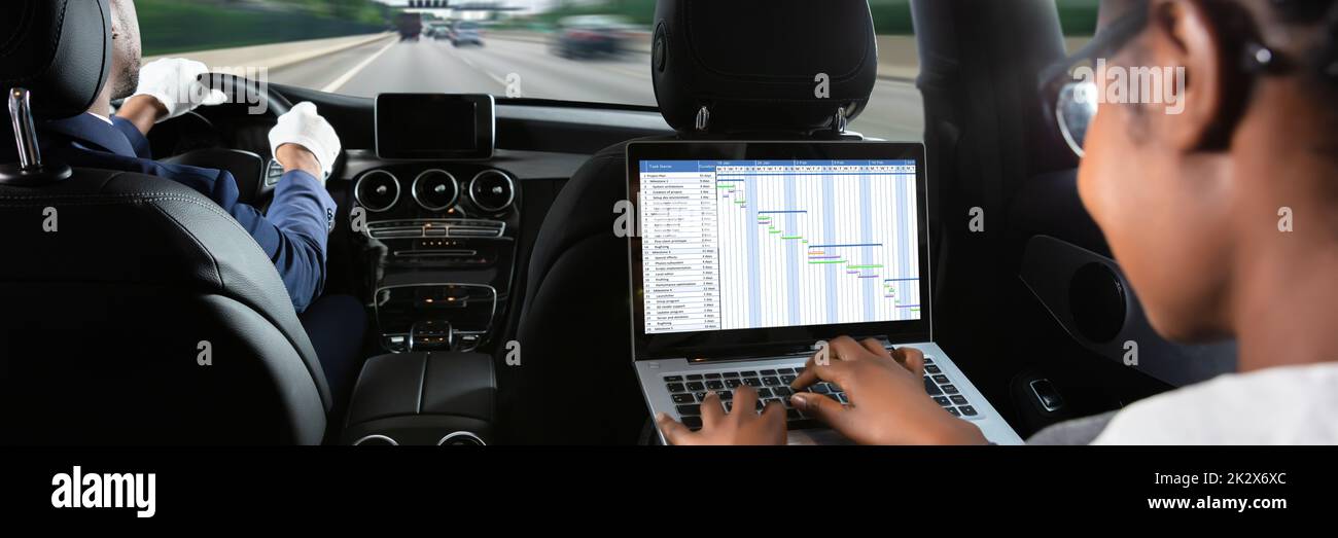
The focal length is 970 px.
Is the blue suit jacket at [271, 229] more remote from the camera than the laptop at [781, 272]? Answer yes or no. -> yes
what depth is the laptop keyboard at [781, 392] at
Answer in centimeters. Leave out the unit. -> 96.4
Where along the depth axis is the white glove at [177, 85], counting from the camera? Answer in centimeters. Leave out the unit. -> 156.9
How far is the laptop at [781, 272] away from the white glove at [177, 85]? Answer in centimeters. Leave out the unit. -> 110.7
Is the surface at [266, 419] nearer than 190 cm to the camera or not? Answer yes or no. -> yes
